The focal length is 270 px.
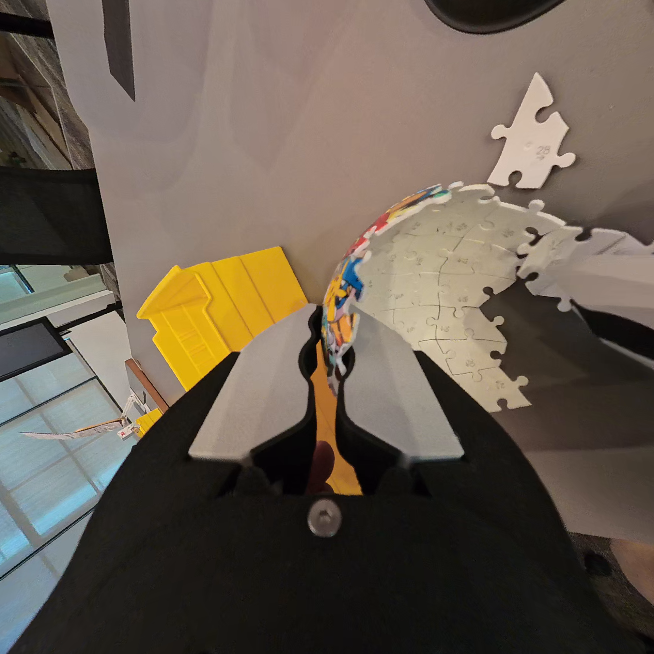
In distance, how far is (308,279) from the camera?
0.873 ft

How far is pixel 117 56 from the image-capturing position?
29.3 cm

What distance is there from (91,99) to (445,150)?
49.9cm

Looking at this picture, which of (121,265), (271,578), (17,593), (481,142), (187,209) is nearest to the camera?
(271,578)

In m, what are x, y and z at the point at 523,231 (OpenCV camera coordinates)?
(0.095, -0.046, 0.133)

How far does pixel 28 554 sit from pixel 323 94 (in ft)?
17.96

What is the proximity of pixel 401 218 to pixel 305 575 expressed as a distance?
0.314 ft

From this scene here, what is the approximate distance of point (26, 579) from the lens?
3.18m

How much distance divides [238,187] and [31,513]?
5279mm

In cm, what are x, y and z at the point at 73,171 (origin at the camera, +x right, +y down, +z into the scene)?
(-66.9, -40.9, 72.3)

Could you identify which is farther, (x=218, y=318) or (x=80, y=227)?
(x=80, y=227)

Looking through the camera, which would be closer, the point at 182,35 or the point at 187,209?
the point at 182,35

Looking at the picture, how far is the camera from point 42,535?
3.35 metres

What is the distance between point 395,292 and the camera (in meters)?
0.17

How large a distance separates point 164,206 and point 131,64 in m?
0.15

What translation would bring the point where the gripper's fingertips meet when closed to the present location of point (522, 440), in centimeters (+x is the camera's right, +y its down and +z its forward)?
(14.2, 9.3, 5.7)

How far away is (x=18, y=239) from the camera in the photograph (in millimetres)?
866

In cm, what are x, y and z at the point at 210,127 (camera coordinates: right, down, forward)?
(-10.8, -18.5, 25.4)

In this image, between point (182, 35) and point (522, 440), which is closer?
point (522, 440)

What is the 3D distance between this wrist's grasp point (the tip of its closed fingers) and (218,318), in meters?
0.10

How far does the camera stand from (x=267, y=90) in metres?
0.20

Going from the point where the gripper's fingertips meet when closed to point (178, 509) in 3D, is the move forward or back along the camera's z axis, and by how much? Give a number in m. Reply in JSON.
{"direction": "back", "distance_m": 0.089}

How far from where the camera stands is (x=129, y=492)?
0.184ft

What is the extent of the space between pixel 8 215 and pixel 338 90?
1101mm

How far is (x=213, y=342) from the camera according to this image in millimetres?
396

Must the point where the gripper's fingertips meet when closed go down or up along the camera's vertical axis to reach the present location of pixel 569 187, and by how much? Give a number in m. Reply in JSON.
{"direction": "up", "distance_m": 0.053}

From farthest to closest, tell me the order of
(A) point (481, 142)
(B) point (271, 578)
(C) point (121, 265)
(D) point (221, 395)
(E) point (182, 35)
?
(C) point (121, 265), (E) point (182, 35), (A) point (481, 142), (D) point (221, 395), (B) point (271, 578)
